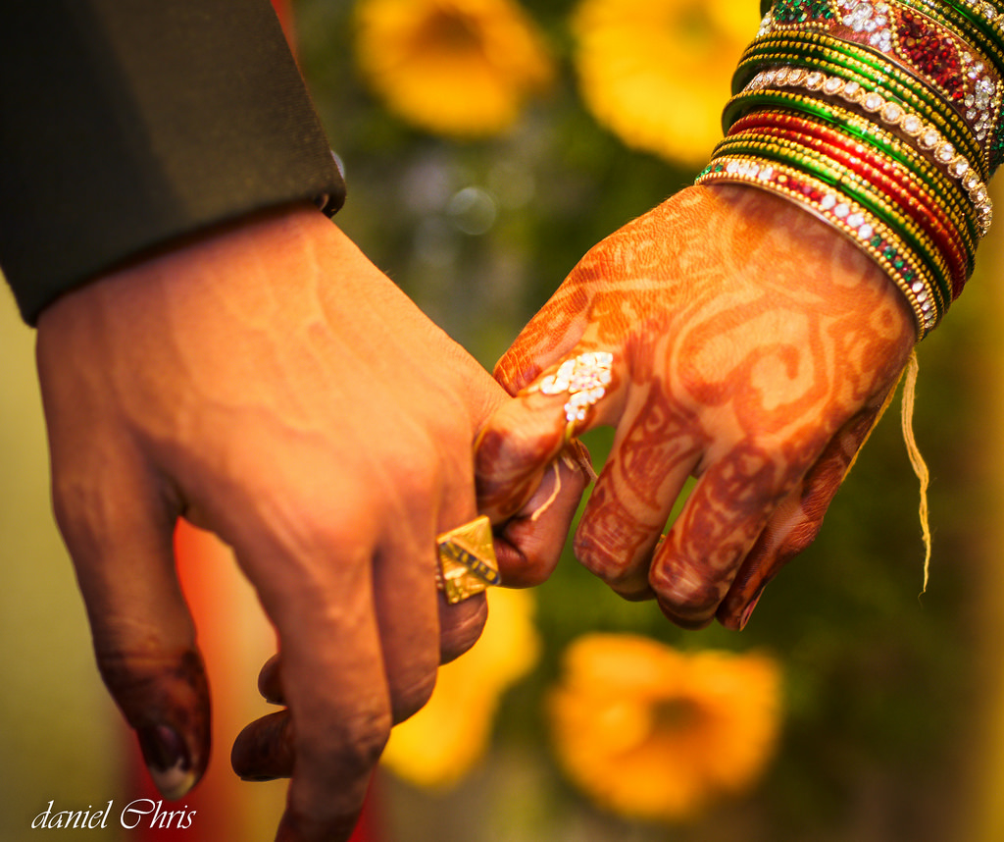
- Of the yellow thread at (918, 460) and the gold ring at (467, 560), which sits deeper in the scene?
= yellow thread
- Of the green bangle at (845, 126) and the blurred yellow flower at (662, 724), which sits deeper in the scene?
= blurred yellow flower
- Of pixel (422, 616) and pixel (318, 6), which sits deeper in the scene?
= pixel (318, 6)
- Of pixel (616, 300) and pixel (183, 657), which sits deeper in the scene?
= pixel (616, 300)
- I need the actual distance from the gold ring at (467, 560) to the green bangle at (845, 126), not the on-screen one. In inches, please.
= 5.3
